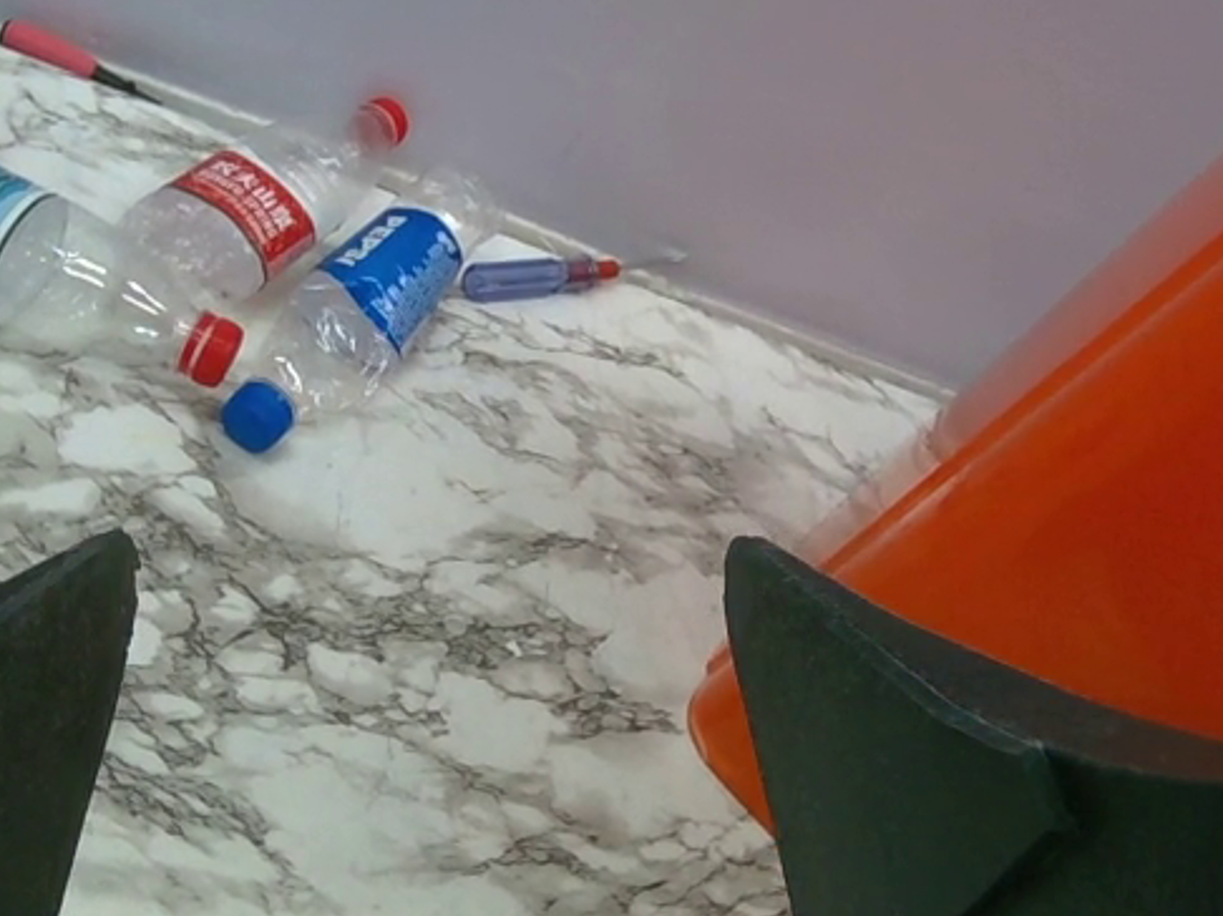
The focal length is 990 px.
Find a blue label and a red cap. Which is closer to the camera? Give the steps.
Blue label: pixel (396, 265), depth ≈ 52.0 cm
Red cap: pixel (210, 348), depth ≈ 44.2 cm
Comparison: 44.2 < 52.0
Closer: red cap
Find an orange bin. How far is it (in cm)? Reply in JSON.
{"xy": [1073, 524], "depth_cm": 31.2}
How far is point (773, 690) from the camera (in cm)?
12.6
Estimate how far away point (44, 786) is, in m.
0.117
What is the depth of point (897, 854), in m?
0.090
